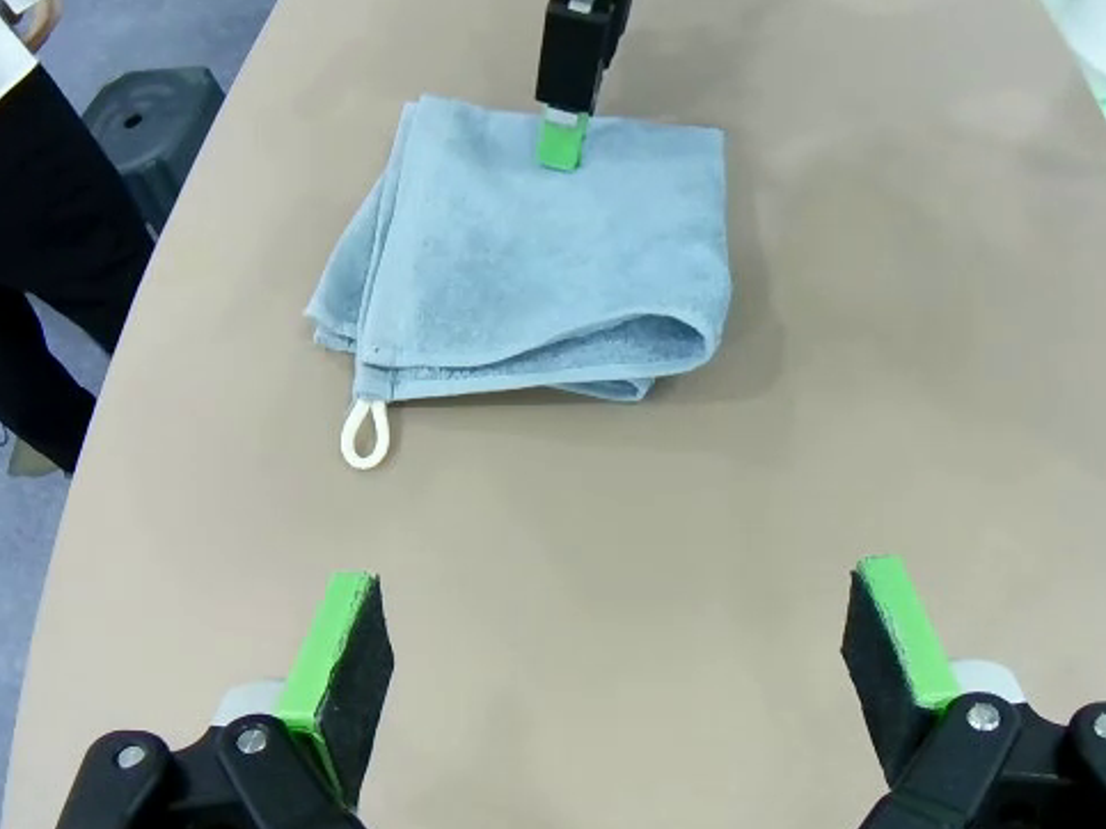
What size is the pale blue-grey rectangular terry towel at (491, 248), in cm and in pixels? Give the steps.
Actual span ≈ 19.7 cm
Opposite edges: (335, 248), (724, 248)
Apparent span = 724 - 335 = 389 px
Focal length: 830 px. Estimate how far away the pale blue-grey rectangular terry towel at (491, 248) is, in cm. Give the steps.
Depth = focal length · actual span / apparent span = 830 · 19.7 / 389 = 42.0 cm
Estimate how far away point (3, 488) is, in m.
1.276
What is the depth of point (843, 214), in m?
0.434
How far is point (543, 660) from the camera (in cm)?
30.8
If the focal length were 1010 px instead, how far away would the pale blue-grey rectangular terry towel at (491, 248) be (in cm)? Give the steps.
Depth = focal length · actual span / apparent span = 1010 · 19.7 / 389 = 51.1 cm
